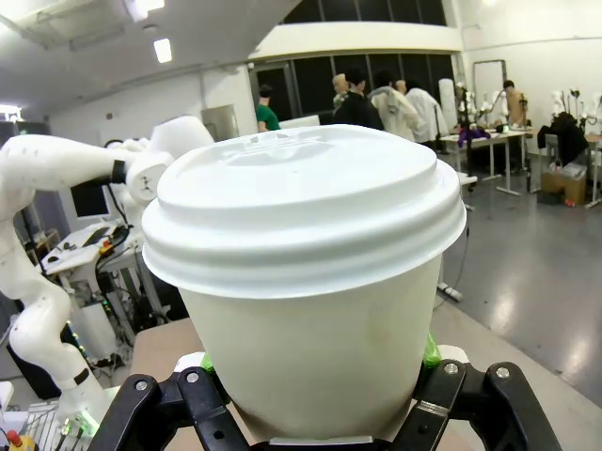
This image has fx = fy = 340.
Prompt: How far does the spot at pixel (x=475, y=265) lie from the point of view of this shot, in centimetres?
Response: ~260.8 cm

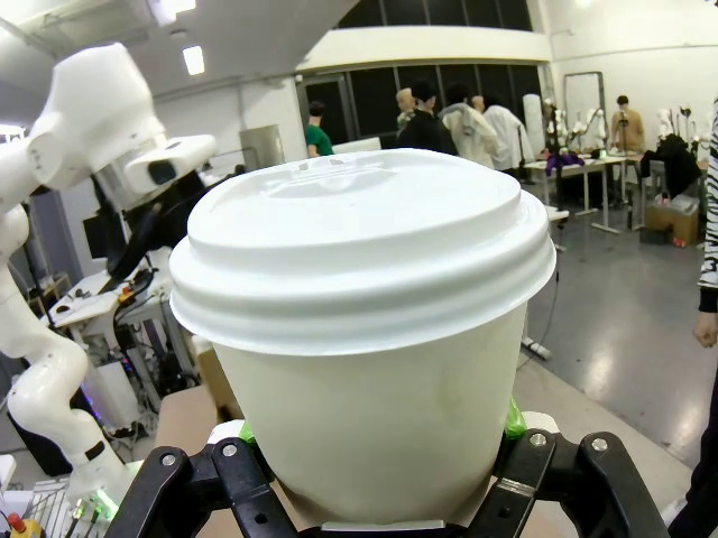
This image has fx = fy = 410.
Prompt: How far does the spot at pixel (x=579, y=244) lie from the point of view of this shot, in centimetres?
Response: ~386.5 cm

